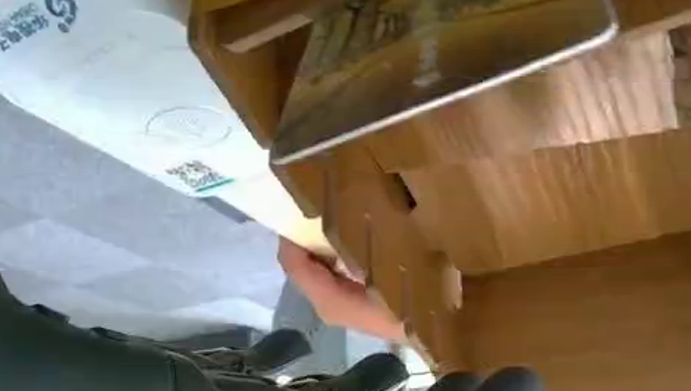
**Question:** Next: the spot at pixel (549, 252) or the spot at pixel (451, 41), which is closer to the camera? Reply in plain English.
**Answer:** It's the spot at pixel (451, 41).

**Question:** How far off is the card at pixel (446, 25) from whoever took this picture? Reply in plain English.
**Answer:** Somewhere near 0.106 metres.

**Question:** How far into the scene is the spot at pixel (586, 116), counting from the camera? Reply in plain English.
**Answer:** Looks like 0.168 metres.

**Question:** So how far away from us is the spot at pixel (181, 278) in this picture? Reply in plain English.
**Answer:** It's 2.555 metres away.

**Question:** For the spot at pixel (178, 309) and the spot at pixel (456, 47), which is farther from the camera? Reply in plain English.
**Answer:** the spot at pixel (178, 309)

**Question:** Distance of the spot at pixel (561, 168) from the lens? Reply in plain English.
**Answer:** I'd say 0.206 metres.

